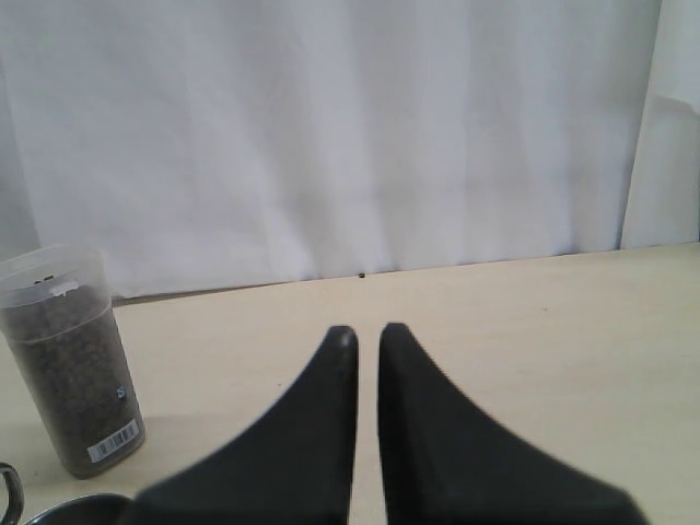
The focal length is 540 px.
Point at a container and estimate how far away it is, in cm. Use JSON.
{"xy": [59, 328], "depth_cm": 38.2}
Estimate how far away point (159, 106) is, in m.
0.636
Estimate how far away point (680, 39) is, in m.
0.622
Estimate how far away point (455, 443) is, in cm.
6.9
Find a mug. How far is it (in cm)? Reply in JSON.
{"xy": [93, 509], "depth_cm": 29.8}
